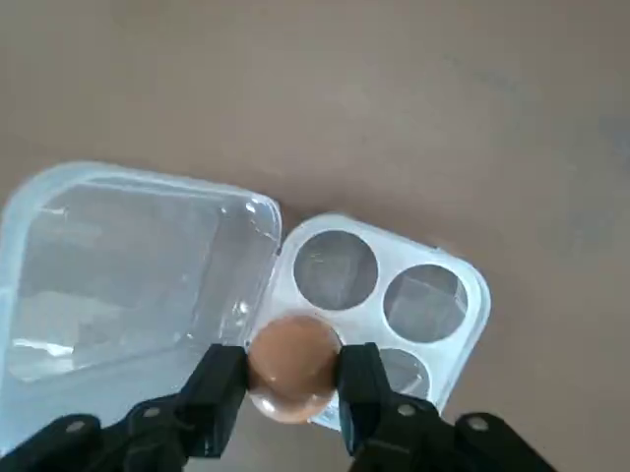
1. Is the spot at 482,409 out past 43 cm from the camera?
No
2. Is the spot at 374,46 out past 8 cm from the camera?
Yes
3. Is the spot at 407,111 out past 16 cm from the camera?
Yes
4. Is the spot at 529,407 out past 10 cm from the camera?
Yes
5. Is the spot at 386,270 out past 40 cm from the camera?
No
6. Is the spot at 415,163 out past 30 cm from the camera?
No
